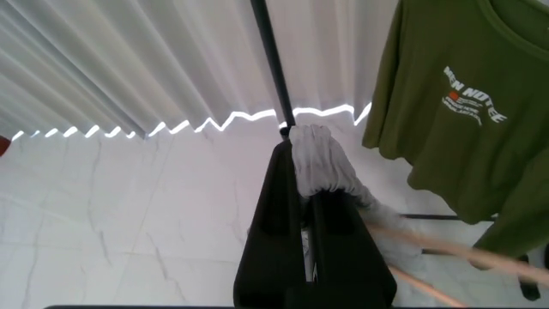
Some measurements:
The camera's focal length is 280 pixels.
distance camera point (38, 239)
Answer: approx. 1.61 meters
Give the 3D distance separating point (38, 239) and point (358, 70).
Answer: approx. 2.02 meters
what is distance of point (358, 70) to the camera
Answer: approx. 1.28 meters
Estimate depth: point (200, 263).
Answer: approx. 1.30 meters
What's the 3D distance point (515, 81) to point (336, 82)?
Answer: approx. 1.02 meters
